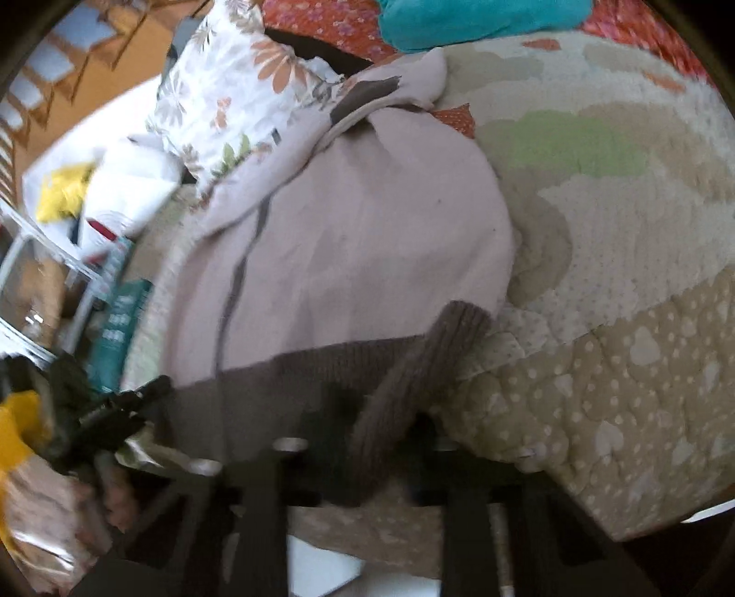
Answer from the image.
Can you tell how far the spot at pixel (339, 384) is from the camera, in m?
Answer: roughly 0.130 metres
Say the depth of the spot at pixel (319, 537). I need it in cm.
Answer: roughly 13.3 centimetres
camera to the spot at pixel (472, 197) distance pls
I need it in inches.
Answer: roughly 4.9 inches
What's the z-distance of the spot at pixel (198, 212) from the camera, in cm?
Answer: roughly 53.9 centimetres
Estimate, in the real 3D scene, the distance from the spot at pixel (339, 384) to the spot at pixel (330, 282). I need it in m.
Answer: roughly 0.056 metres
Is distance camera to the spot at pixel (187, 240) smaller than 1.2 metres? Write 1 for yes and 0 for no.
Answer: 1
